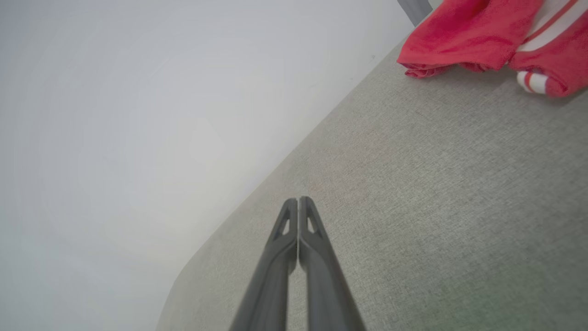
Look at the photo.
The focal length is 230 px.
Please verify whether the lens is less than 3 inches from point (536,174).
no
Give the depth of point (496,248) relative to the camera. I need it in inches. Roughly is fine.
5 inches, roughly.
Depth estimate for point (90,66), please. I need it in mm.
Looks like 428 millimetres.
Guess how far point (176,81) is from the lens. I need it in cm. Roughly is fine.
Roughly 47 centimetres from the viewpoint.
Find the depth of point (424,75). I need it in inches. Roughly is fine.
It's roughly 10 inches from the lens.
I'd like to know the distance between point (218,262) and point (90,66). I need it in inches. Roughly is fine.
Approximately 18 inches.
